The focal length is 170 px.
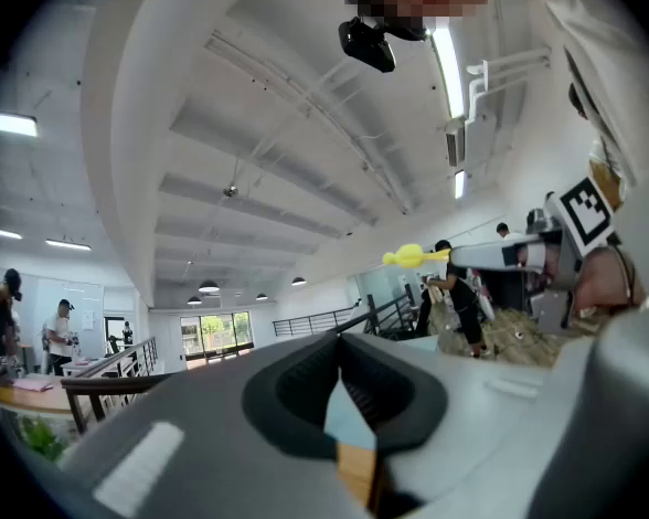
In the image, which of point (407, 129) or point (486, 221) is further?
point (486, 221)

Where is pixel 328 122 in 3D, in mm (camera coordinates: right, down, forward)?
(26, -1785, 1782)

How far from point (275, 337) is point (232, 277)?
10.732 feet

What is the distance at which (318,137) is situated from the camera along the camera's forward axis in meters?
2.266

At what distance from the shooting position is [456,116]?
4.466 feet

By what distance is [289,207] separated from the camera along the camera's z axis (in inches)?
163.54

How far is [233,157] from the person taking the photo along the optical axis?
7.732 ft

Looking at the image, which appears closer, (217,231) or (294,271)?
(217,231)

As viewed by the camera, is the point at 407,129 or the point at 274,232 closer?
the point at 407,129

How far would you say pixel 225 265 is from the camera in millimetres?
5593

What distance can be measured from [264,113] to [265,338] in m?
7.648

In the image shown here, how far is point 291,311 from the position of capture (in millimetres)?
7514

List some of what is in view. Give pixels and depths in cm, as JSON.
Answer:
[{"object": "yellow brush", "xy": [416, 256], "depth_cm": 21.3}]

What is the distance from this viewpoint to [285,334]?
722.6 cm

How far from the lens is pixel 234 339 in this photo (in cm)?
659.3

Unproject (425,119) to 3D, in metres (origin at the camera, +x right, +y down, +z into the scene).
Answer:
(1.613, -2.263, 1.913)

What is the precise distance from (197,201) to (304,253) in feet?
13.963

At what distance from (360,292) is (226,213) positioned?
5392mm
